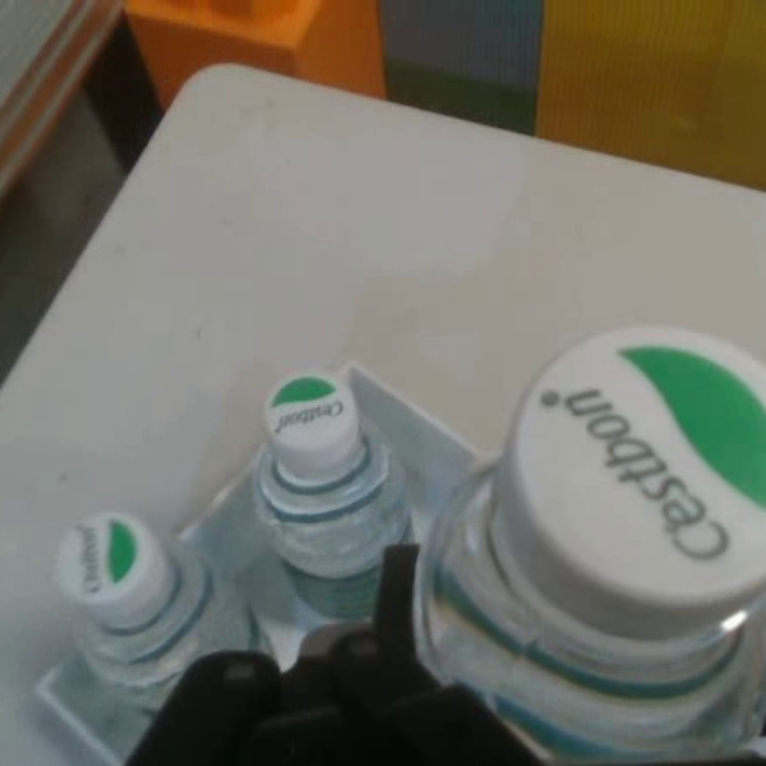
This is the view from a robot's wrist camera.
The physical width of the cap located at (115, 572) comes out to 3.2 cm.
